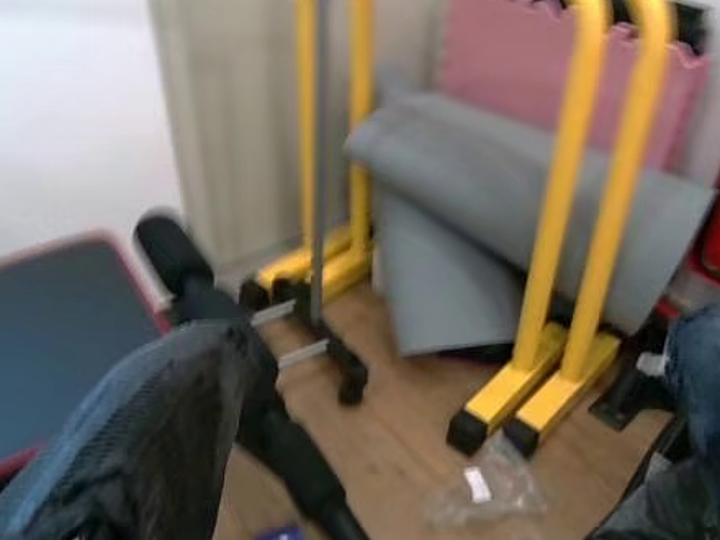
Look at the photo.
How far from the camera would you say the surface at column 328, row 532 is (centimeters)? approximately 89.4 centimeters
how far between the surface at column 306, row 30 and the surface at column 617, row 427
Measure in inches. approximately 31.7 inches
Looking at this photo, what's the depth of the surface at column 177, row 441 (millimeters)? approximately 79 millimeters
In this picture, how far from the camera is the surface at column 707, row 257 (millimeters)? approximately 1023 millimeters
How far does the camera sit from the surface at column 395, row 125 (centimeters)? approximately 109.1 centimeters
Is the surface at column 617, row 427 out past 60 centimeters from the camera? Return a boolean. true
